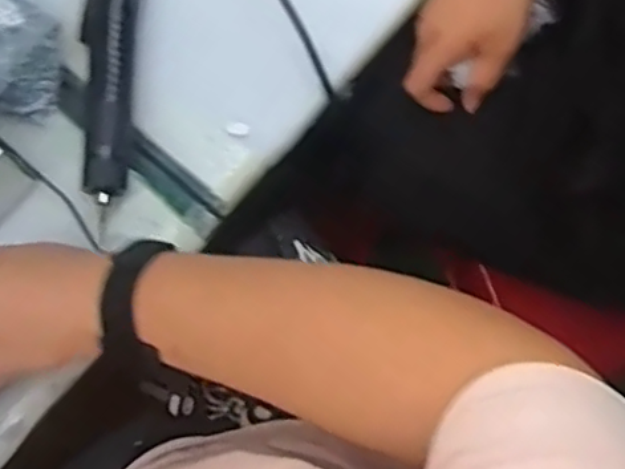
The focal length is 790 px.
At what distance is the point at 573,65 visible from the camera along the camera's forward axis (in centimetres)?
64.2

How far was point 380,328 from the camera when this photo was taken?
424 millimetres

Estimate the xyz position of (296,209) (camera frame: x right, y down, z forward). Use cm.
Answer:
(-1.5, -2.3, 68.9)

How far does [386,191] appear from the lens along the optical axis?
691 mm

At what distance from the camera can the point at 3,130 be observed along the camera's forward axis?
0.588 meters

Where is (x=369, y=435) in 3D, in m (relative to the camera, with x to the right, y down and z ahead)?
(0.029, 0.103, 0.420)

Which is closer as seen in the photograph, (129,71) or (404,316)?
(404,316)

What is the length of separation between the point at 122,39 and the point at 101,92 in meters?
0.047

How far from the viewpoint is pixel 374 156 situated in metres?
0.677

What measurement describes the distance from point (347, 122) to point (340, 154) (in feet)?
0.097

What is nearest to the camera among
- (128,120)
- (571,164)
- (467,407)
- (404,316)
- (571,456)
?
(571,456)

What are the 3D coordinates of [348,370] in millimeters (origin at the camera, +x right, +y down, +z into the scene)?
(18, 71, 424)

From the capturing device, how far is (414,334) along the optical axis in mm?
421

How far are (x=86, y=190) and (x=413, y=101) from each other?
278 millimetres

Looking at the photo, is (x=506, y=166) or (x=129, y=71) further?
(x=506, y=166)

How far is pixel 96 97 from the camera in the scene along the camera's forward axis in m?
0.561

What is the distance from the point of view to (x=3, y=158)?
502 millimetres

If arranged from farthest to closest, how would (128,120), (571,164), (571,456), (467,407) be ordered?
(571,164)
(128,120)
(467,407)
(571,456)

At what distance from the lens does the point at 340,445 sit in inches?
20.76

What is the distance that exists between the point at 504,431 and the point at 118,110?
359 mm

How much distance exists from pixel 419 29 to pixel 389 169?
12.5 cm

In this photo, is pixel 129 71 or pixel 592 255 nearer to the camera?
pixel 129 71

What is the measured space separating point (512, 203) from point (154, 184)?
12.11 inches
